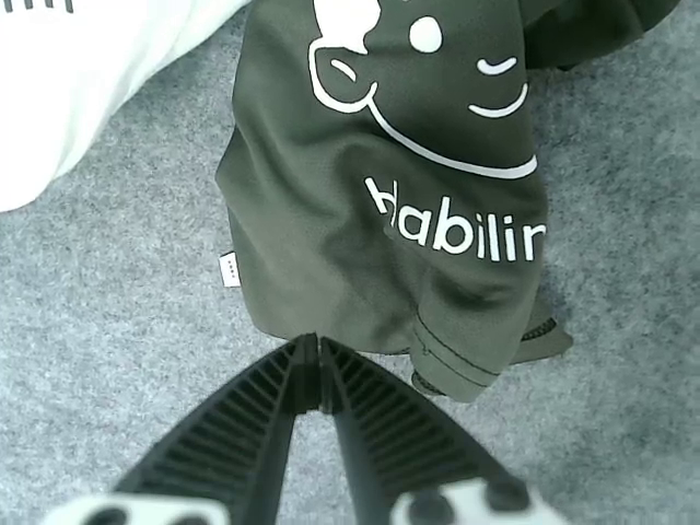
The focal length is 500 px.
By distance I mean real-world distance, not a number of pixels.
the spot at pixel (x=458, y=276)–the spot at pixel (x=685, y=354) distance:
0.122 m
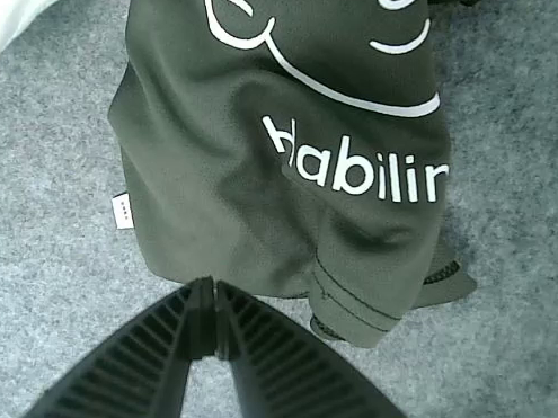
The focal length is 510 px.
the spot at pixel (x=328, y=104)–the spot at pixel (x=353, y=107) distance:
0.007 m
